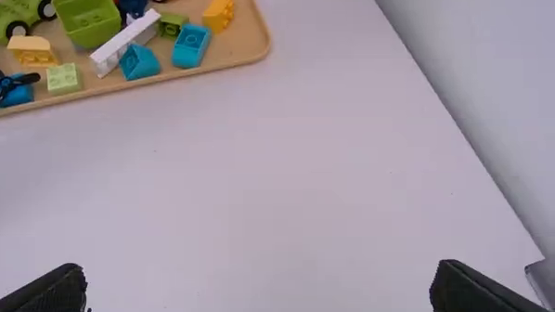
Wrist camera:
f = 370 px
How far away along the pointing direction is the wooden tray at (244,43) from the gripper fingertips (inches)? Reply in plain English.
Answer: Depth-wise, along the approach, the wooden tray at (244,43) lies in front of the fingers by 16.3 in.
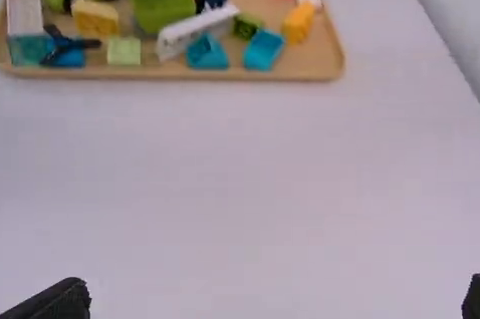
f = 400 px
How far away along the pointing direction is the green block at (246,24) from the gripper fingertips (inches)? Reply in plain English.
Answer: Depth-wise, along the approach, the green block at (246,24) lies in front of the fingers by 16.0 in.
